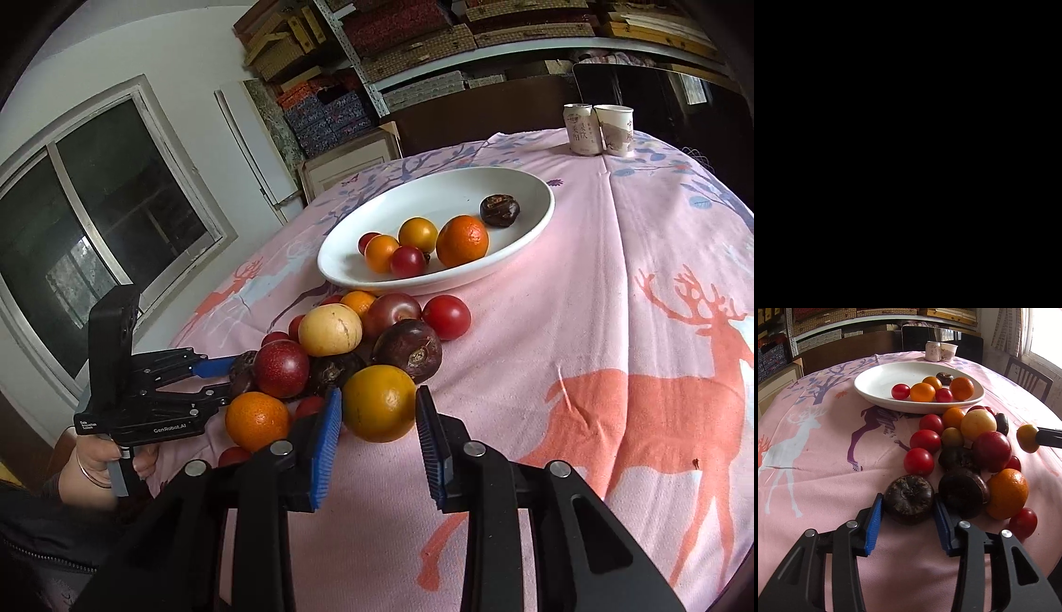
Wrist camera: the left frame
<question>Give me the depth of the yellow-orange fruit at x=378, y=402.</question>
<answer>roughly 12.3 centimetres</answer>
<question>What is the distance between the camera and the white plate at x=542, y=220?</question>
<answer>roughly 18.9 centimetres</answer>
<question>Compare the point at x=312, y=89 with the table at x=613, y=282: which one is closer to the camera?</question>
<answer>the table at x=613, y=282</answer>
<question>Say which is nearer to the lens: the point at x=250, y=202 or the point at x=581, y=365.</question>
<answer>the point at x=581, y=365</answer>
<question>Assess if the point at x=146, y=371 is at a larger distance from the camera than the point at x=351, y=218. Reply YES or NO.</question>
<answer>NO</answer>
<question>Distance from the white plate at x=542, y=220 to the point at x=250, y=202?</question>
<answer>roughly 153.3 centimetres</answer>
